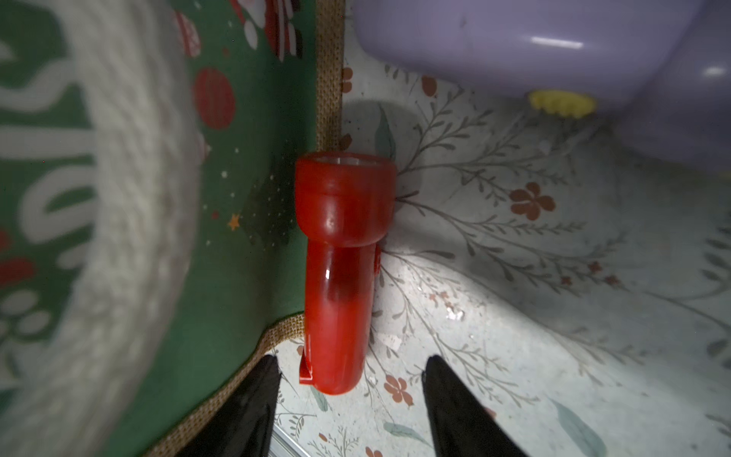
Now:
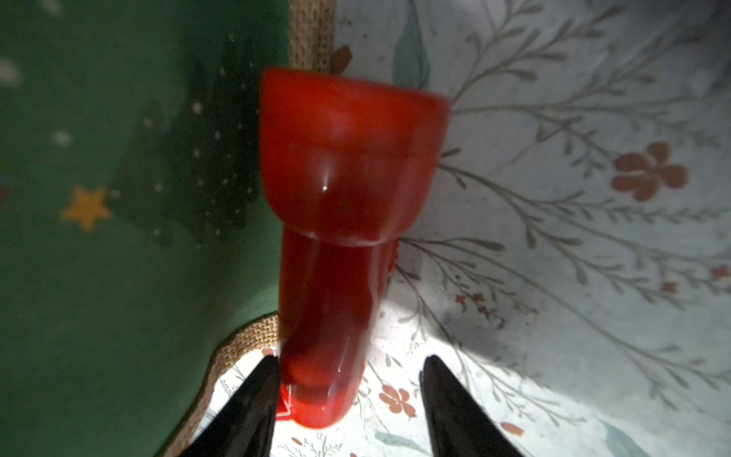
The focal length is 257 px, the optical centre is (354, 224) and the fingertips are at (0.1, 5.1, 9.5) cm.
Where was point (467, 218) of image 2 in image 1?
[429, 236]
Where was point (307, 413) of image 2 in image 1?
[324, 379]
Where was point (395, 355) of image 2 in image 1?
[392, 347]
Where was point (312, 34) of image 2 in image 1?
[328, 129]
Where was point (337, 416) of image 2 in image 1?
[348, 385]
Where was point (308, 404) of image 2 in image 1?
[322, 368]
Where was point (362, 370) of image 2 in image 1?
[365, 348]
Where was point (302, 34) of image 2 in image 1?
[323, 130]
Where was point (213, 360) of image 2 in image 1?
[263, 336]
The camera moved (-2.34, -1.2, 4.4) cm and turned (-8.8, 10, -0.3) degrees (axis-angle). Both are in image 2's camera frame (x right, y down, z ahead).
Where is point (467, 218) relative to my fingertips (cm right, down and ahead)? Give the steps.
Match in image 1: (429, 236)
Lens distortion: small
Without the rotation = (429, 236) rotated by (8.8, -10, 0.3) degrees = (382, 197)
Parallax in x = 382 - 467 = -85 px
Pixels from centre = 382 - 354 = 28 px
Depth = (focal length * move right - pixels from centre * move ahead) / parallax = (257 * (-2.34) - 28 * 4.4) / (-85) = (-601.38 - 123.2) / (-85) = -724.58 / (-85) = 8.5 cm
Right of the camera = (x - centre x) * depth / focal length = (467 - 354) * 8.5 / 257 = 3.7 cm
Down from the camera = (y - centre y) * depth / focal length = (218 - 224) * 8.5 / 257 = -0.2 cm
From the fingertips = (right, down, depth) - fingertips = (3.7, -0.2, 8.5) - (0.1, 5.1, 9.5) = (3.6, -5.3, -1.0) cm
Between the fingers? no
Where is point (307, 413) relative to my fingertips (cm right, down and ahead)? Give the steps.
Match in image 1: (324, 379)
Lens distortion: small
Without the rotation = (324, 379) rotated by (8.8, -10, 0.3) degrees = (280, 333)
Parallax in y = 333 - 413 = -80 px
Pixels from centre = 333 - 224 = 109 px
Depth = (focal length * move down - pixels from centre * move ahead) / parallax = (257 * (-1.2) - 109 * 4.4) / (-80) = (-308.4 - 479.6) / (-80) = -788 / (-80) = 9.8 cm
Right of the camera ~ -1.8 cm
Down from the camera ~ 6.8 cm
From the fingertips = (right, down, depth) - fingertips = (-1.8, 6.8, 9.8) - (0.1, 5.1, 9.5) = (-1.9, 1.7, 0.3) cm
Between the fingers? maybe
